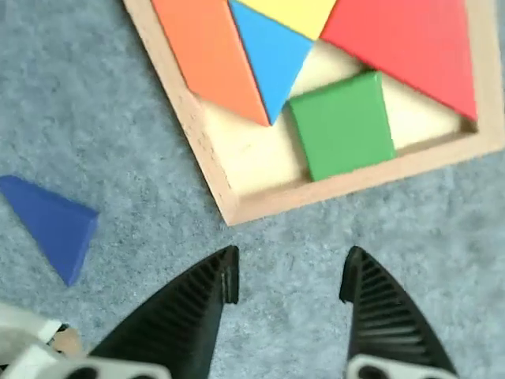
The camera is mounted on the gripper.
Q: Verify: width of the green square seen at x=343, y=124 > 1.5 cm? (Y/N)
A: Y
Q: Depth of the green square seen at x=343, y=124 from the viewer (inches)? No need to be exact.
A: around 6 in
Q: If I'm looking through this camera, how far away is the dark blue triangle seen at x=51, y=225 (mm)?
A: around 169 mm
